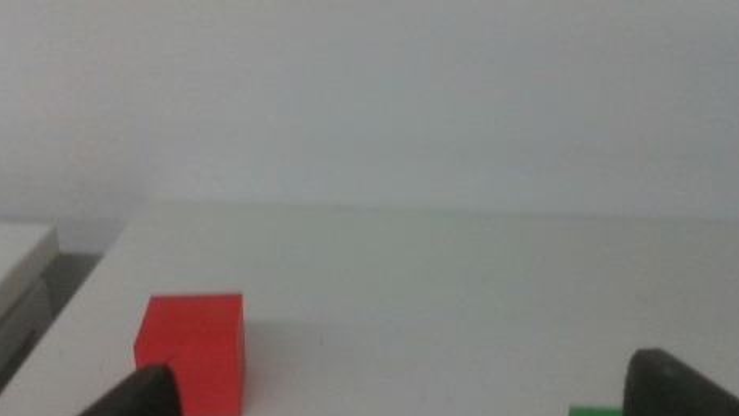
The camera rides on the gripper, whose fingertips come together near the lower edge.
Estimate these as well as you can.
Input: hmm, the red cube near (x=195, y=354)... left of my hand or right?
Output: left
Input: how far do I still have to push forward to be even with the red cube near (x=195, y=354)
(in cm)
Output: 22.2 cm
